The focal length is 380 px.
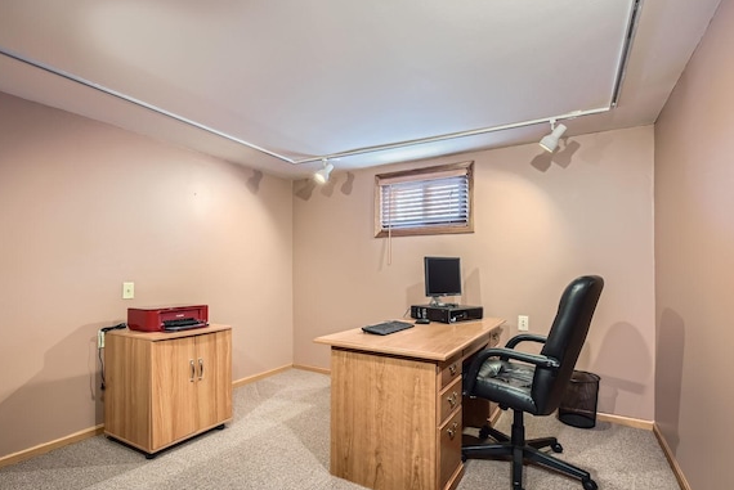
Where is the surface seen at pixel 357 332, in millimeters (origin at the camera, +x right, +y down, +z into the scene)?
(-65, 555, 2406)

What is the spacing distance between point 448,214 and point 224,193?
2.19 meters

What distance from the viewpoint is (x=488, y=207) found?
3.48 m

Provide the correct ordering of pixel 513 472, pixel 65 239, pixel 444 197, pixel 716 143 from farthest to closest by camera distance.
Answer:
pixel 444 197 → pixel 65 239 → pixel 513 472 → pixel 716 143

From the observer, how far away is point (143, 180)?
3.03 metres

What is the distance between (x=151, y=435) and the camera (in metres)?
2.33

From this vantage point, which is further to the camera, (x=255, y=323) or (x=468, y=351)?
(x=255, y=323)

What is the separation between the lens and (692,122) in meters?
2.02

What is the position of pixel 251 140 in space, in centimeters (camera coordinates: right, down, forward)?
(-97, -88, 319)

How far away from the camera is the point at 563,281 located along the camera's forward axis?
317 cm

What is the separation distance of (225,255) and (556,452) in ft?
10.3

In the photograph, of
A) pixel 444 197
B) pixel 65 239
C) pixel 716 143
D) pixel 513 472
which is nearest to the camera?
pixel 716 143

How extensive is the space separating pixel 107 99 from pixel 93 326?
1.58 meters

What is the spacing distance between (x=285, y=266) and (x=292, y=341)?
0.90 meters

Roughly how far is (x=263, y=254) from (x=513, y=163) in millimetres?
2655

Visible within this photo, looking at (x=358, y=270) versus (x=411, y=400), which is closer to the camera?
(x=411, y=400)

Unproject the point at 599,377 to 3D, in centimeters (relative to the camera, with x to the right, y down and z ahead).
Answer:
(177, 102, 297)

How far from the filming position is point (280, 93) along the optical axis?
235cm

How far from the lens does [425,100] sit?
8.14ft

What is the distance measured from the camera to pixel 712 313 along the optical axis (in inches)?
67.7

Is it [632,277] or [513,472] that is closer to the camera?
[513,472]

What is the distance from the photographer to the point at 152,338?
2355 millimetres

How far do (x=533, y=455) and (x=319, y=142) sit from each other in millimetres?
2688
